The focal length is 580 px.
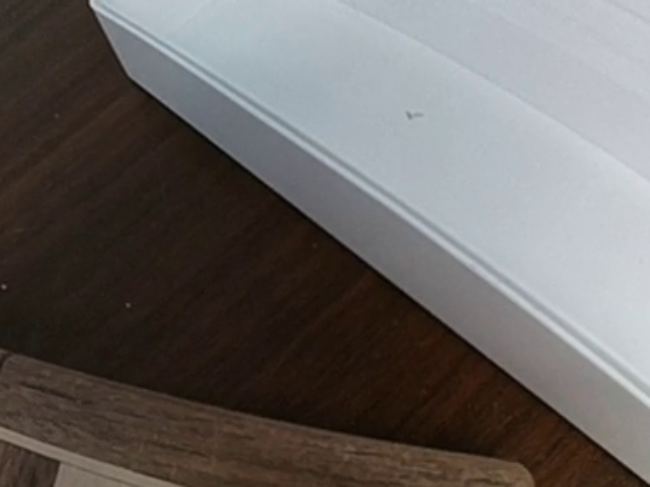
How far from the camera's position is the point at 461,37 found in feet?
0.650

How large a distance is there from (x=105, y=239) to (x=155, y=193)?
24mm

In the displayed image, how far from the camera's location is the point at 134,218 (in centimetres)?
19.7

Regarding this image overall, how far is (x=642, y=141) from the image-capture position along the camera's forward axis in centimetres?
16.6

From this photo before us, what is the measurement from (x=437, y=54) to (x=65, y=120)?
6.07 inches

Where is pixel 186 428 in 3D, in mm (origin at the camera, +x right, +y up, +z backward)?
(-34, -44, -133)

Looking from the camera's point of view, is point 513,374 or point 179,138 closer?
point 513,374

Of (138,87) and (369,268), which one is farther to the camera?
(138,87)

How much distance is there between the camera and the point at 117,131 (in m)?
0.219

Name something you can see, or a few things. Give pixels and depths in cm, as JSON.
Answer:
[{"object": "board", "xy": [226, 447], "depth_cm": 13.0}]

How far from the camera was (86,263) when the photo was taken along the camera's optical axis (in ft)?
0.627

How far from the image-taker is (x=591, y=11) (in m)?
0.217

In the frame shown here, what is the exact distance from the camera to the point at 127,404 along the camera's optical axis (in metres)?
0.138

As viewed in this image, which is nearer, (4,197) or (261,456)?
(261,456)

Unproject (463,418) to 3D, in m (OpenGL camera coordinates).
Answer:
(0.037, -0.047, -0.150)

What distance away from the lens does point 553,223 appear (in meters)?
0.172

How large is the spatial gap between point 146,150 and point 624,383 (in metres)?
0.178

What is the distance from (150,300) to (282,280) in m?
0.043
